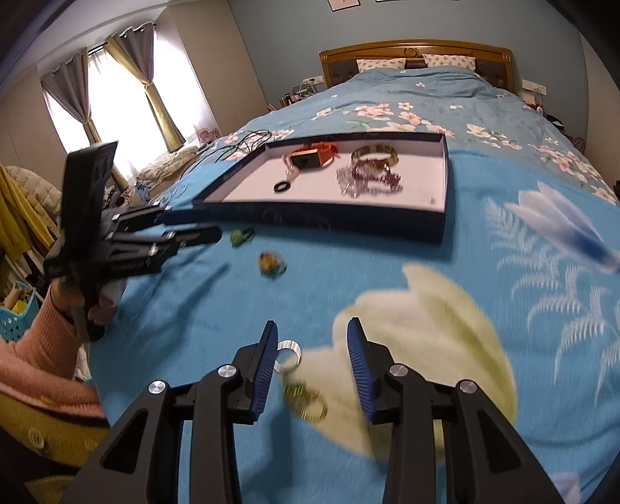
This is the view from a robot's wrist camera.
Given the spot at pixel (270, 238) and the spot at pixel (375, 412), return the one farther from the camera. The spot at pixel (270, 238)
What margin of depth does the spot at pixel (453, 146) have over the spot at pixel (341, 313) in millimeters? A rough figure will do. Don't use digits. Two hundred fifty-five millimetres
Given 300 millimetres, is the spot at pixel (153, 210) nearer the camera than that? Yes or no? Yes
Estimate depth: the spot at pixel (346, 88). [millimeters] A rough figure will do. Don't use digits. One thousand three hundred five millimetres
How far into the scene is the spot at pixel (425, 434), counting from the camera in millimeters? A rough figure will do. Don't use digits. Forty-seven millimetres
